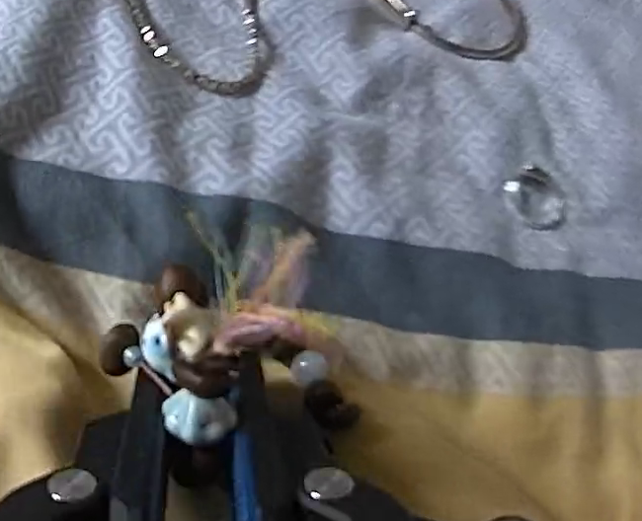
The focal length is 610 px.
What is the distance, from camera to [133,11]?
0.161 metres

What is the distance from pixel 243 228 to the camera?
0.464 feet

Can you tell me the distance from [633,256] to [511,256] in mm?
52

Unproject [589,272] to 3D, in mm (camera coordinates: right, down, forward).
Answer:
(83, 5, 174)

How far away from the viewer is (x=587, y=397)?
0.513 feet

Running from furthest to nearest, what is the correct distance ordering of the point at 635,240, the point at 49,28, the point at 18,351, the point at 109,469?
the point at 635,240, the point at 49,28, the point at 18,351, the point at 109,469

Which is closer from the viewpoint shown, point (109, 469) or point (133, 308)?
point (109, 469)

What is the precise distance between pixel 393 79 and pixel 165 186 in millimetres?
85

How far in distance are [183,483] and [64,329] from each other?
0.041 metres

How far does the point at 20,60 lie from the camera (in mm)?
138

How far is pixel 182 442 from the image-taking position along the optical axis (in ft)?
0.334

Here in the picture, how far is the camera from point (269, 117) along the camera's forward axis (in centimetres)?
16.0

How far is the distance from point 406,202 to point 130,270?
7.6cm

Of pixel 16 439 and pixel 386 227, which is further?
pixel 386 227

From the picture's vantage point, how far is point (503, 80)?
0.201 metres

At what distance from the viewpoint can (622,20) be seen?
0.798ft

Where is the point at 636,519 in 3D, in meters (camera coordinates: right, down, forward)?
(0.092, 0.073, 0.144)

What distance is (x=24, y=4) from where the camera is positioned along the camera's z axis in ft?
0.480

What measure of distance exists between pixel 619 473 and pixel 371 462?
0.078 metres

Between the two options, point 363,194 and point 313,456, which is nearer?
point 313,456

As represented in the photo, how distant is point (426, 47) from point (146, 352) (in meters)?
0.145

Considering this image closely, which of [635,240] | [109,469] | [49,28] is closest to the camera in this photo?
[109,469]

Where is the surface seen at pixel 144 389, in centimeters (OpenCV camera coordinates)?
(-3.0, 2.3, 10.1)
